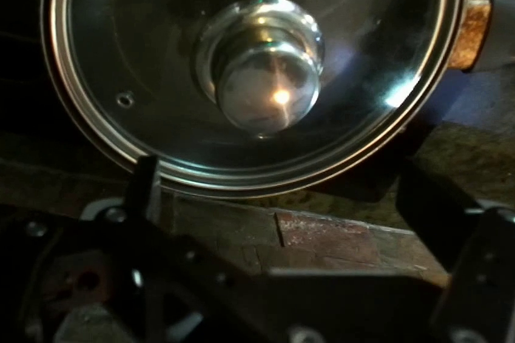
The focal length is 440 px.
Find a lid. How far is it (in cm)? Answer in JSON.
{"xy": [253, 20], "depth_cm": 18.8}
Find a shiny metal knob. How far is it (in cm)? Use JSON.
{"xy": [258, 65], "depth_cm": 17.7}
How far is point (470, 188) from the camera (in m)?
0.419
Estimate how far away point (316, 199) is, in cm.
41.2
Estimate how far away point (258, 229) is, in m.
0.388
